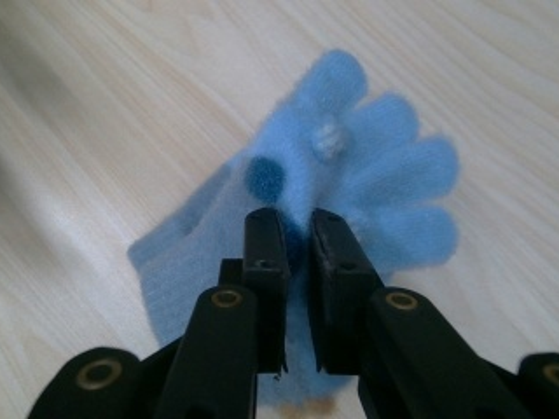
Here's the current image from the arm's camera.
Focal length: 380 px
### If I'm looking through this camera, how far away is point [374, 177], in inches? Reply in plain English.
Measured from the camera, point [374, 177] is 4.4 inches away.

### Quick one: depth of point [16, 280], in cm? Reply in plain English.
From the viewpoint of this photo, point [16, 280] is 18.7 centimeters away.

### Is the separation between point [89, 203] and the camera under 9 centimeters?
No

